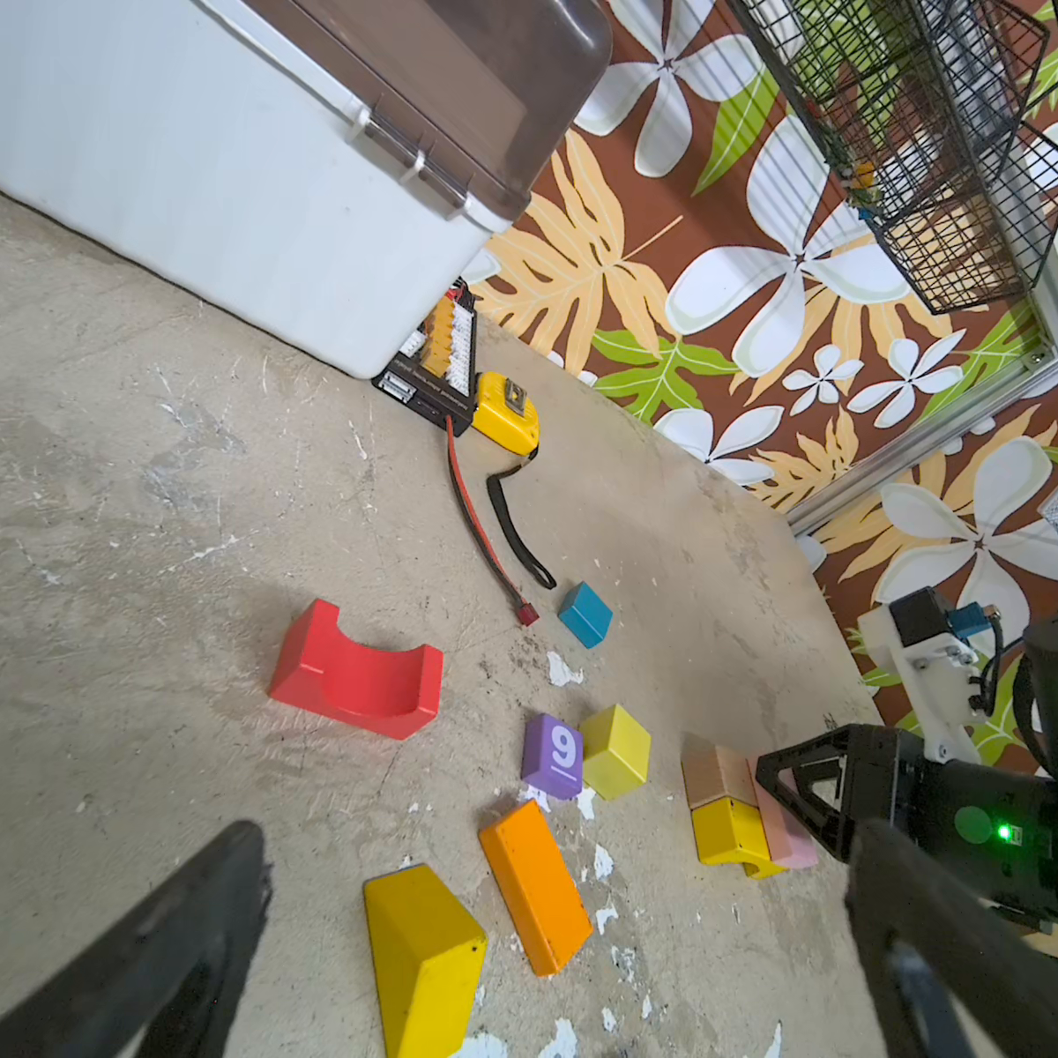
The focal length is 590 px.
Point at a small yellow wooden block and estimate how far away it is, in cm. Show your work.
Pixel: (423, 931)
Endpoints: (375, 969), (485, 954)
Size in pixels = √((485 - 375)² + (969 - 954)²) = 111 px
Physical size ≈ 3.8 cm
Distance from the camera = focal length × physical size / size in pixels = 590 × 3.8 / 111 = 20.2 cm
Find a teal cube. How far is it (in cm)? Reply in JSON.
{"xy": [588, 614], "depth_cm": 38.4}
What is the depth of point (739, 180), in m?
0.531
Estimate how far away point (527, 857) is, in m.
0.258
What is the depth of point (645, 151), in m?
0.499
